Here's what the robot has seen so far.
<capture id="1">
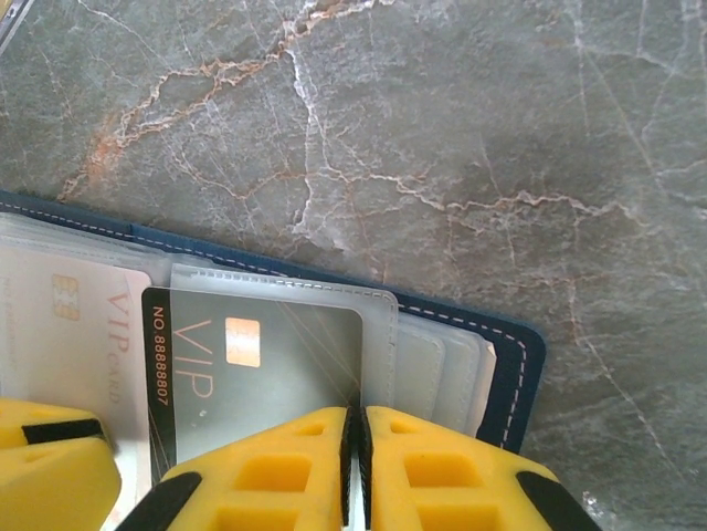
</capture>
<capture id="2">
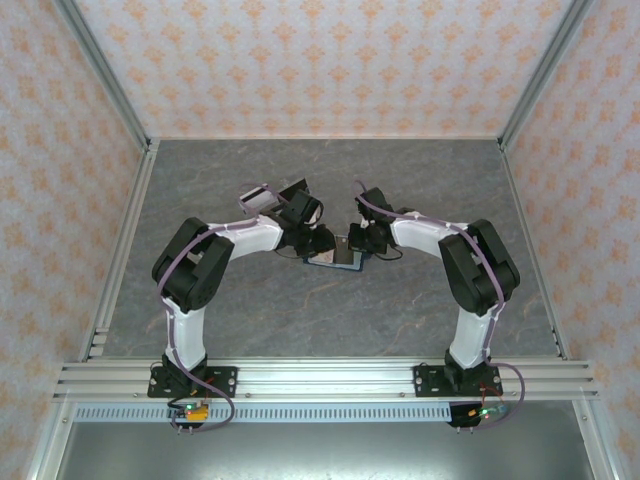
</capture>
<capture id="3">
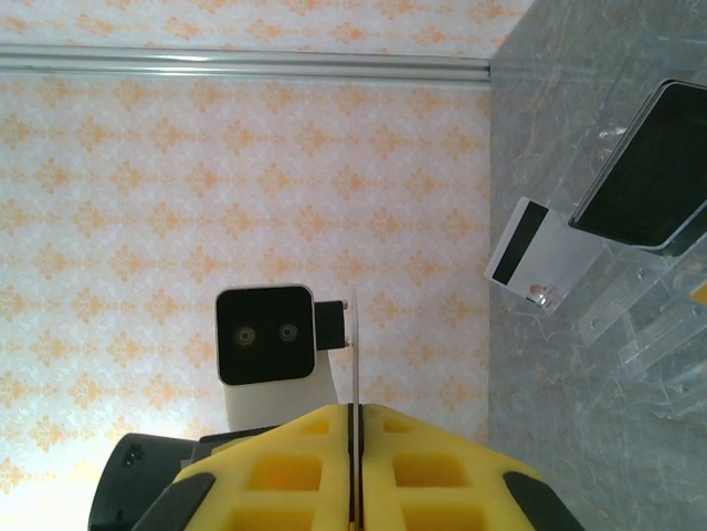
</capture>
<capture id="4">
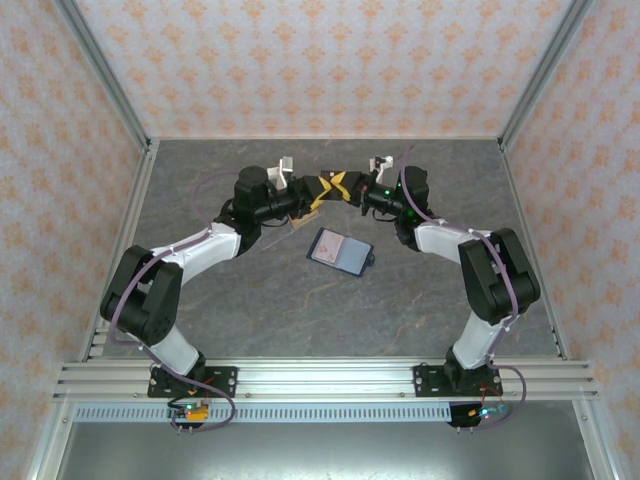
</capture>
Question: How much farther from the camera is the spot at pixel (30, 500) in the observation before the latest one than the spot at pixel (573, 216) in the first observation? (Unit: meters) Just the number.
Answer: 0.616

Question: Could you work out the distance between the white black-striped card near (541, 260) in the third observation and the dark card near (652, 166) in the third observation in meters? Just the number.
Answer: 0.111

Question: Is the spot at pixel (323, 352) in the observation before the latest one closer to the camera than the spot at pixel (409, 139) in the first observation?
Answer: no

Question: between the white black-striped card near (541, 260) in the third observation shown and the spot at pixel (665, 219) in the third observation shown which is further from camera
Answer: white black-striped card near (541, 260) in the third observation shown

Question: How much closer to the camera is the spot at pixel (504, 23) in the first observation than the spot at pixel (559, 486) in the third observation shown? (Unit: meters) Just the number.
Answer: 0.362

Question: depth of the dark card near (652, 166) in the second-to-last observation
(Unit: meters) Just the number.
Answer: 0.197

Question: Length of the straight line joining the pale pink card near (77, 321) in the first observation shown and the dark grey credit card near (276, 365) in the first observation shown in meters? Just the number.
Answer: 0.059

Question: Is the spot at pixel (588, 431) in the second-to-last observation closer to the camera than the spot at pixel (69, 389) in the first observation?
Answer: no

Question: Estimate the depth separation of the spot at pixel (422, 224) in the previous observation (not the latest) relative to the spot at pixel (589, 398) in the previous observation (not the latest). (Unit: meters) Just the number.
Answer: 0.340

